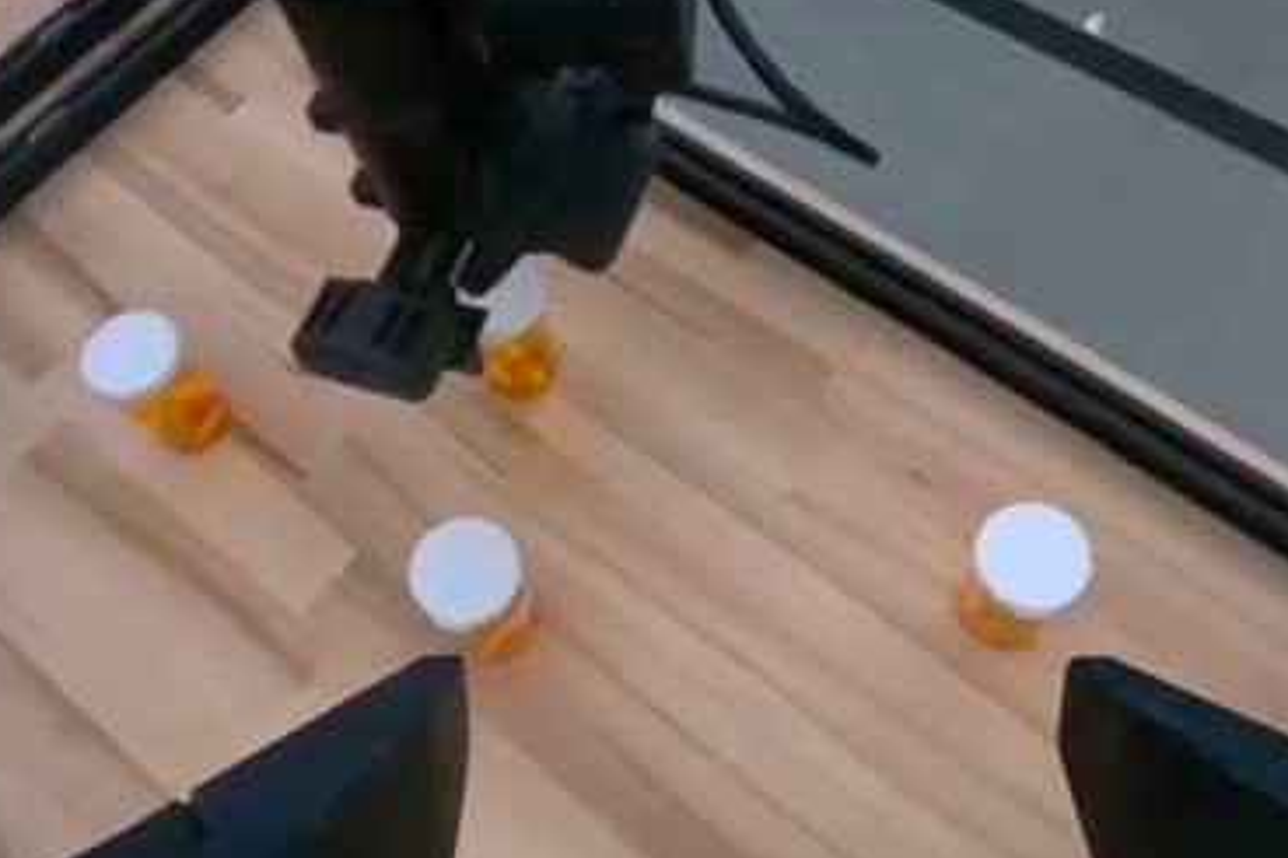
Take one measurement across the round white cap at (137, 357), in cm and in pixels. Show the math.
True size ≈ 4.6 cm
Opposite edges: (82, 357), (180, 357)
Apparent size = 180 − 82 = 98 px
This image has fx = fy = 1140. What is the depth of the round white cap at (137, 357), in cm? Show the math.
Depth = focal length × true size / apparent size = 1140 × 4.6 / 98 = 53.5 cm
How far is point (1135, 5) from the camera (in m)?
1.733
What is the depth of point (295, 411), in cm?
57.1
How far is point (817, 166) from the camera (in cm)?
165.2
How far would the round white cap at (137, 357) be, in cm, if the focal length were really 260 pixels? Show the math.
Depth = focal length × true size / apparent size = 260 × 4.6 / 98 = 12.2 cm
